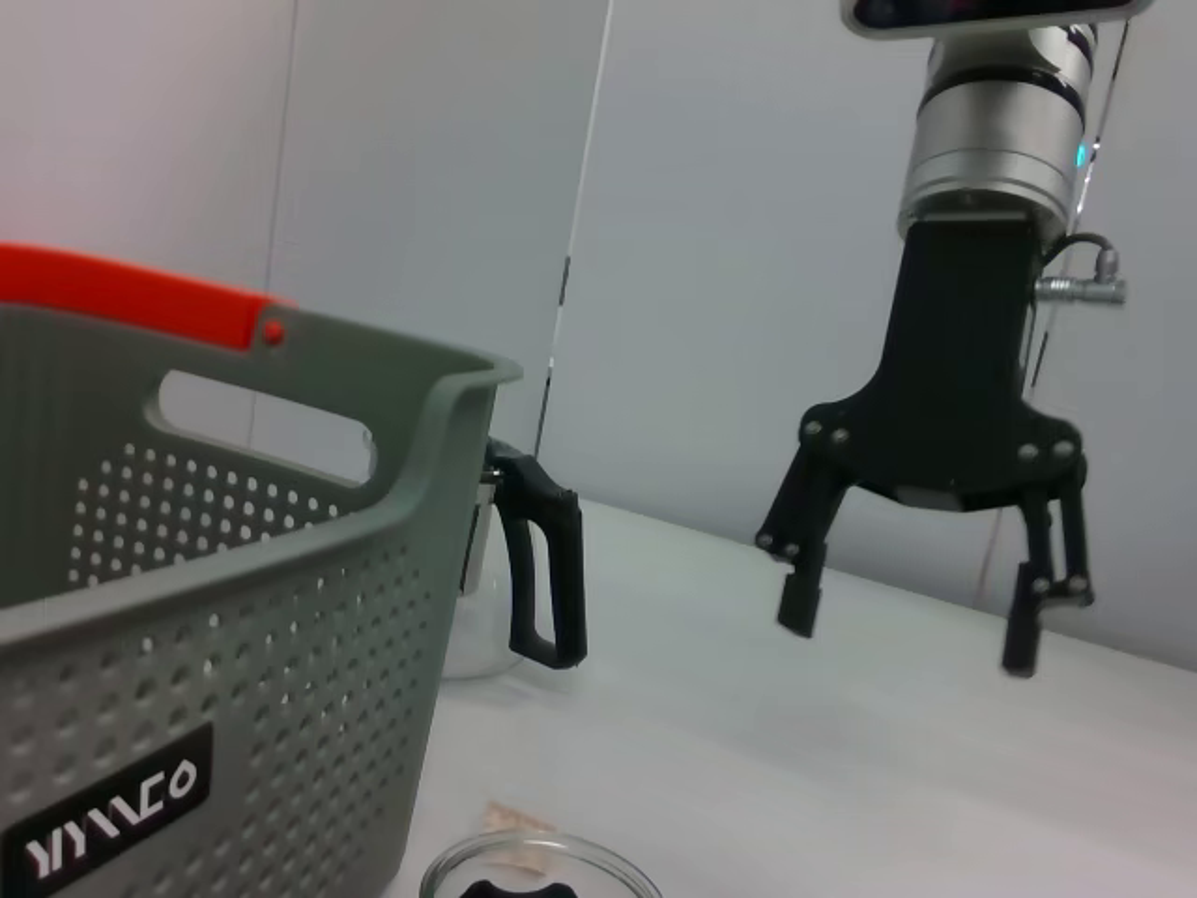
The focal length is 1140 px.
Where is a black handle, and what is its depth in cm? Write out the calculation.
Position in the image: (526, 494)
Edge pixels: (530, 456), (556, 668)
Apparent span = sqrt((556 - 530)**2 + (668 - 456)**2) = 214 px
True span ~ 10.9 cm
Depth = focal length * true span / apparent span = 1140 * 10.9 / 214 = 58.1 cm
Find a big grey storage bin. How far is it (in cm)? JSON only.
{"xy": [227, 618], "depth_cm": 27.0}
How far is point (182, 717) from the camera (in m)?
0.264
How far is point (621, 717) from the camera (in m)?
0.583
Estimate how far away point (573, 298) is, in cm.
99.3
